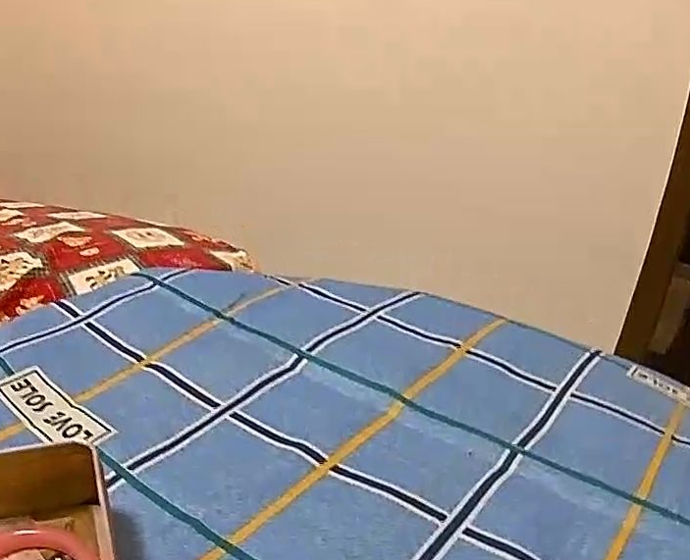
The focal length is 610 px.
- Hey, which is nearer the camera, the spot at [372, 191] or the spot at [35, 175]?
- The spot at [372, 191]
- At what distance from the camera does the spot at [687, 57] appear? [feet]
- 3.4 feet
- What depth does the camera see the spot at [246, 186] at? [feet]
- 5.3 feet
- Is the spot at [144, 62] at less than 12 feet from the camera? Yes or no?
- Yes
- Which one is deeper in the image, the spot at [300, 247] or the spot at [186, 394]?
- The spot at [300, 247]
